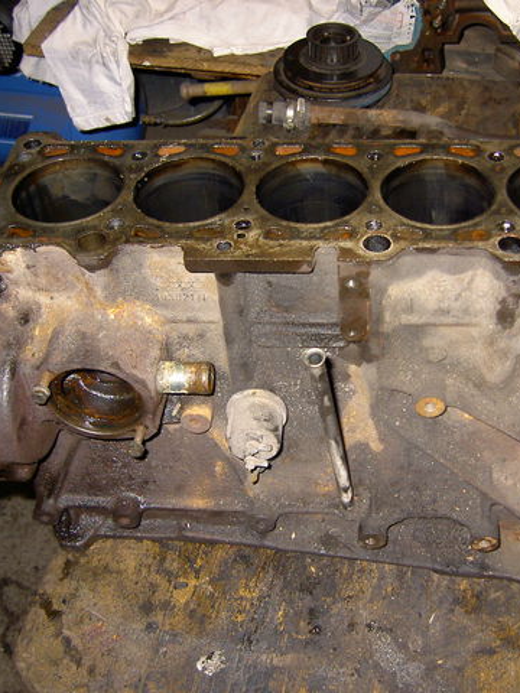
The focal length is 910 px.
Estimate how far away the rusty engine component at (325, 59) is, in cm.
122.0
